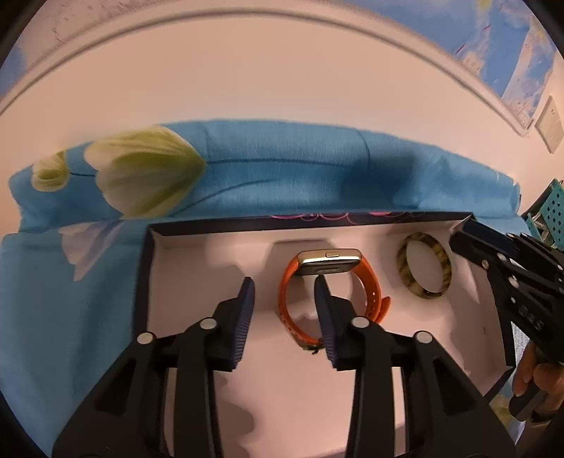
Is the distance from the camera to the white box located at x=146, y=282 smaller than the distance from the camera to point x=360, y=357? Nope
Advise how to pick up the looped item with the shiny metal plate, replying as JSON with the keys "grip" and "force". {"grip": "pinch the band from the side, avoiding the shiny plate", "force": "gentle"}
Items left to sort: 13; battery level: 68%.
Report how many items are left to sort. 13 items
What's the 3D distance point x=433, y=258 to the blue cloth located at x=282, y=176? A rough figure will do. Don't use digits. Six inches
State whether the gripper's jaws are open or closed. Open, holding nothing
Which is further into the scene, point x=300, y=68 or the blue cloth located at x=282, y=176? The blue cloth located at x=282, y=176
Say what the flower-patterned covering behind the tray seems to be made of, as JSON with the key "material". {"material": "fabric"}
